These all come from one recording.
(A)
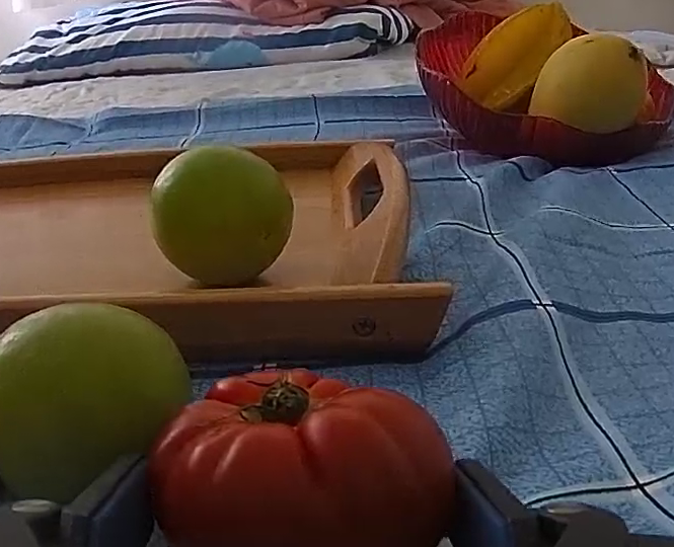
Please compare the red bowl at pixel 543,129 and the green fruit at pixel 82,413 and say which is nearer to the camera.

the green fruit

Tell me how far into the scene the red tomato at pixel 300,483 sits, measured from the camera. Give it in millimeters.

~120mm

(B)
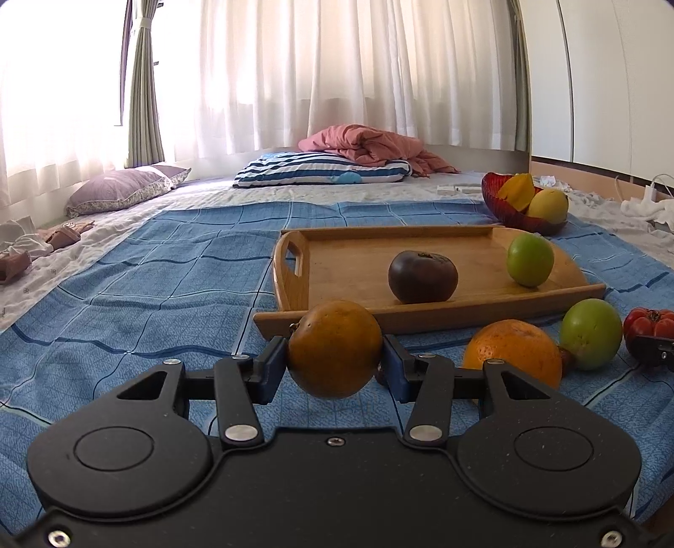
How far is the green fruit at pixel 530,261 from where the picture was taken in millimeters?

~295mm

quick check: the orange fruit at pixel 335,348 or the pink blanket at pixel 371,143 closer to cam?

the orange fruit

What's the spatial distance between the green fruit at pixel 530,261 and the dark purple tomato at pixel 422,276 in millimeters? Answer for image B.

~138mm

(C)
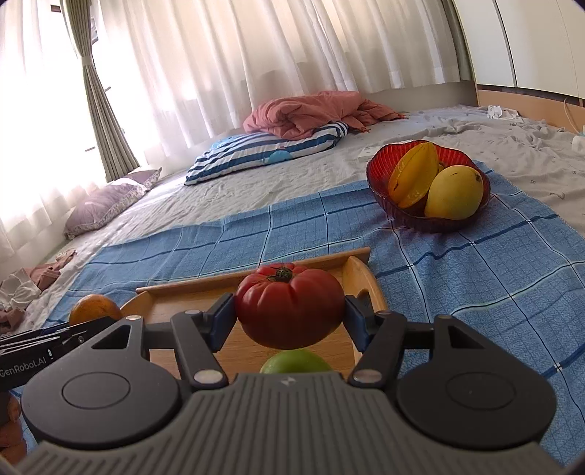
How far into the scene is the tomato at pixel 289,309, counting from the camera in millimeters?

~119mm

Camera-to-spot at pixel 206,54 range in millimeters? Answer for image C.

~1335mm

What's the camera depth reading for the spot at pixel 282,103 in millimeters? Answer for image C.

~1024mm

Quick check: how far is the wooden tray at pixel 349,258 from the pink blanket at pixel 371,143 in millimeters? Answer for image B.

~924mm

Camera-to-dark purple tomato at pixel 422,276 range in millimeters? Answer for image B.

~270mm

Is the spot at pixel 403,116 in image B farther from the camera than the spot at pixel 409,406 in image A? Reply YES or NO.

YES

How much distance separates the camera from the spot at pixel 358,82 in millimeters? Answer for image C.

~1376mm

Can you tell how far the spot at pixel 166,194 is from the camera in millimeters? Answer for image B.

~1324mm

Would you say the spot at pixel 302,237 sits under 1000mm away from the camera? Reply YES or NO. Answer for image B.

YES

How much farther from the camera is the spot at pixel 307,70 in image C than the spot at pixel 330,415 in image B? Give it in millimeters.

1228mm

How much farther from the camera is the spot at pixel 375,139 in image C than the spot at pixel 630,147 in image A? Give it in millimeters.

453mm

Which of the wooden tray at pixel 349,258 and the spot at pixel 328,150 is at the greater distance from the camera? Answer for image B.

the spot at pixel 328,150

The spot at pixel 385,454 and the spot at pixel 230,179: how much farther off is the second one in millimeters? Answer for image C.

~995mm

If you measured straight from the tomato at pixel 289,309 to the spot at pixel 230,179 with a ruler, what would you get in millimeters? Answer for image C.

~966mm

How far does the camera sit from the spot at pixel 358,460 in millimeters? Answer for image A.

~122mm

